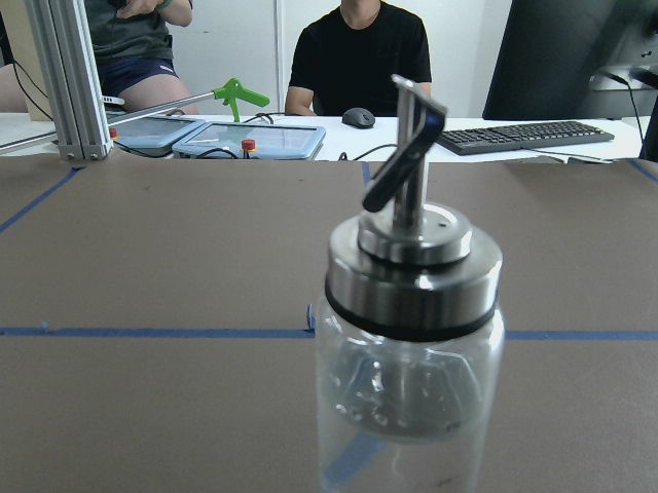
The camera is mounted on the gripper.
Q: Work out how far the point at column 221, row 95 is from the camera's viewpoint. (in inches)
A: The depth is 47.0 inches.
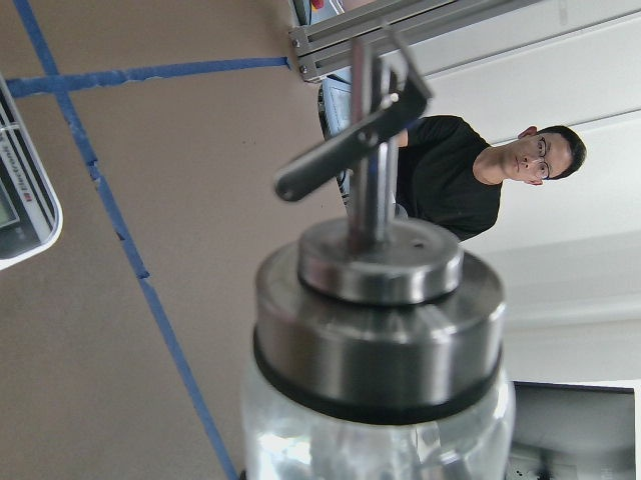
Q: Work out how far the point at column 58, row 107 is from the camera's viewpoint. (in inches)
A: The depth is 10.7 inches.
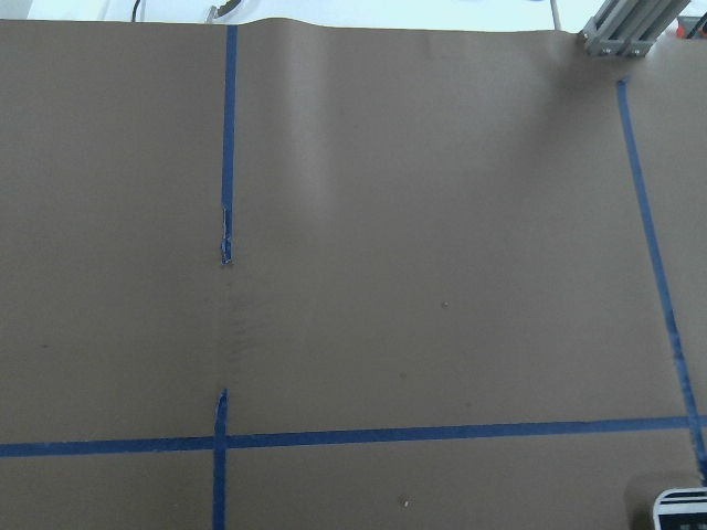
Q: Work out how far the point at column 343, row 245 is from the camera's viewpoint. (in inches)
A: The depth is 18.3 inches.
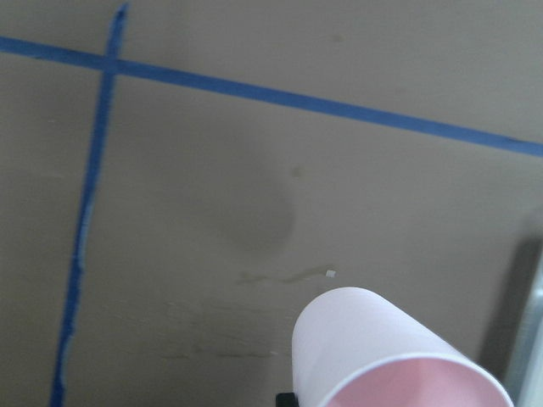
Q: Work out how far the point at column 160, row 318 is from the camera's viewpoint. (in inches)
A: The depth is 11.7 inches.
